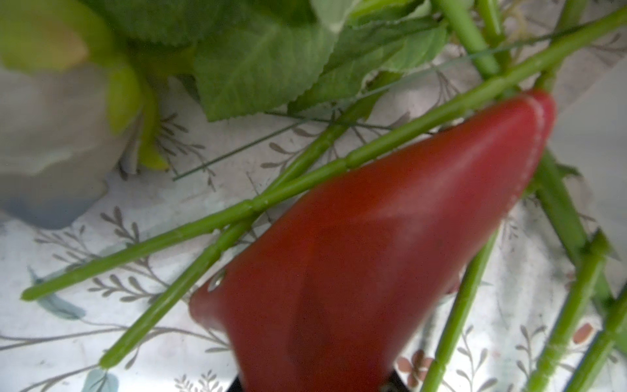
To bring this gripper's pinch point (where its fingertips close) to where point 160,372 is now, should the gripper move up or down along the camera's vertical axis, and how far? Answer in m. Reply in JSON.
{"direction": "down", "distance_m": 0.025}

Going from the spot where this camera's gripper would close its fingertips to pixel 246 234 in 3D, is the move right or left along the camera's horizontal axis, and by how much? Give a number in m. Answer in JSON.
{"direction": "left", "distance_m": 0.028}

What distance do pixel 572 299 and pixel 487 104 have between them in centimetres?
7.6

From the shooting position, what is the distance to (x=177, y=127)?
8.5 centimetres

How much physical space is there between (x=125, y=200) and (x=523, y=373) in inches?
7.63

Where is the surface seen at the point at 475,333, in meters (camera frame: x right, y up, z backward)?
(0.075, -0.060, -0.101)

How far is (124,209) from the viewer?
8.9cm

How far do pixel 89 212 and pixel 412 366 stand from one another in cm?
15.4

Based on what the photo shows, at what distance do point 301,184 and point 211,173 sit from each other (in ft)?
0.122

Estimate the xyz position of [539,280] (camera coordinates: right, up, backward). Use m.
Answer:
(0.103, -0.036, -0.099)

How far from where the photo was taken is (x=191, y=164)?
88 millimetres

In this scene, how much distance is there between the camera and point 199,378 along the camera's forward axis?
0.100 metres

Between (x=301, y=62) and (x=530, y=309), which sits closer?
(x=301, y=62)

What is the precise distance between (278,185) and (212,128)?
3.3cm

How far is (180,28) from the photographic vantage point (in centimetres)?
5.9

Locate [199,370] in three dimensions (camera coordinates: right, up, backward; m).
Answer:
(-0.052, -0.074, -0.100)

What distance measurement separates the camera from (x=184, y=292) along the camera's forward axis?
0.092 metres

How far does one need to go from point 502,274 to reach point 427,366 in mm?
52

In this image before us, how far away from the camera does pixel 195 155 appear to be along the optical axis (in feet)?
0.286

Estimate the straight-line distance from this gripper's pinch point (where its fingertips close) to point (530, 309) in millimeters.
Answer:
100

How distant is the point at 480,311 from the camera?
0.100 m

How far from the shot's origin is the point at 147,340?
0.097m

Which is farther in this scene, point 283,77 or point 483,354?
point 483,354

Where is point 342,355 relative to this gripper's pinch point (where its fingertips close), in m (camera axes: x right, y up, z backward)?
(0.008, 0.010, 0.037)
